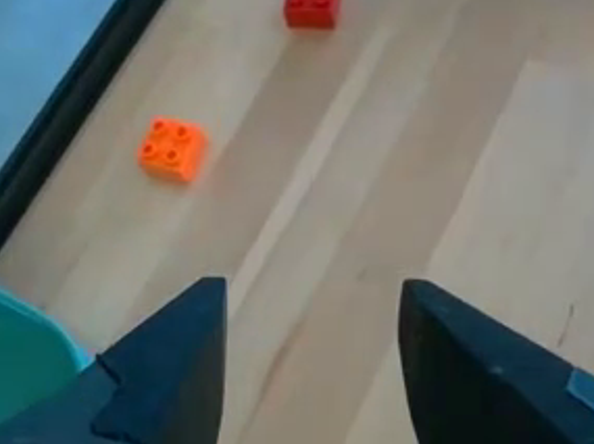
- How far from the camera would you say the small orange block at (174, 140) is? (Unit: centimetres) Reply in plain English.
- The small orange block at (174, 140) is at a depth of 41.5 cm.
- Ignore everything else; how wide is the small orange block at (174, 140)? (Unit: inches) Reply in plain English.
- The physical width of the small orange block at (174, 140) comes out to 1.4 in.
